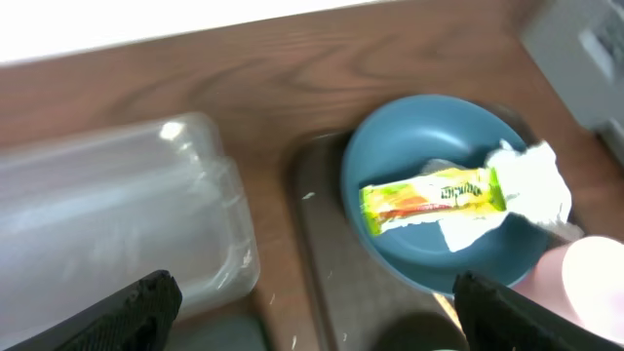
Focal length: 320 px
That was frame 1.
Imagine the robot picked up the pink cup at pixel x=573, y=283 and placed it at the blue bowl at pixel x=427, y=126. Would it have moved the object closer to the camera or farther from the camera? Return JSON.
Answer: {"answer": "farther"}
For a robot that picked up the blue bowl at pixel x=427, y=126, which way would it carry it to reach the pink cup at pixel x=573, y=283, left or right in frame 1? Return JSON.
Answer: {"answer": "right"}
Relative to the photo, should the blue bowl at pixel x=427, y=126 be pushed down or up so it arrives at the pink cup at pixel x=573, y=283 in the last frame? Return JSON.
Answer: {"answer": "down"}
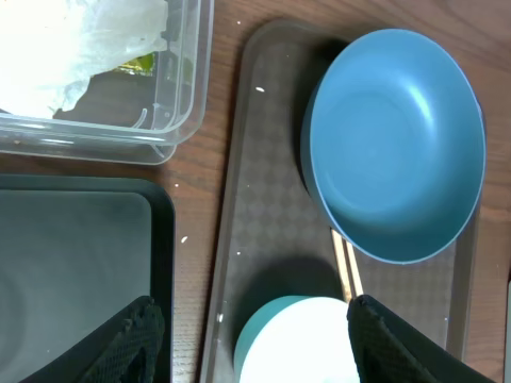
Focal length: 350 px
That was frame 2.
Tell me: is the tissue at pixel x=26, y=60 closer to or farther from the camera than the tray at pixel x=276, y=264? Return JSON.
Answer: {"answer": "closer"}
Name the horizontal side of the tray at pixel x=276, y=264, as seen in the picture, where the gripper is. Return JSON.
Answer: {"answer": "left"}
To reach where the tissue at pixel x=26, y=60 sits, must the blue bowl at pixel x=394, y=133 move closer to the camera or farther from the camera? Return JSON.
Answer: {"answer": "closer"}
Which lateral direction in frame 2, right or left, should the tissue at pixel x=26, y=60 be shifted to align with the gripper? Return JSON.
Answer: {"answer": "right"}
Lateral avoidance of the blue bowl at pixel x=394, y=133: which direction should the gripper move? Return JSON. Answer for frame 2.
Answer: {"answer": "left"}
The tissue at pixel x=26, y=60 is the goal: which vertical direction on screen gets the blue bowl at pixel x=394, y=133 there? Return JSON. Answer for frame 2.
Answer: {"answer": "up"}
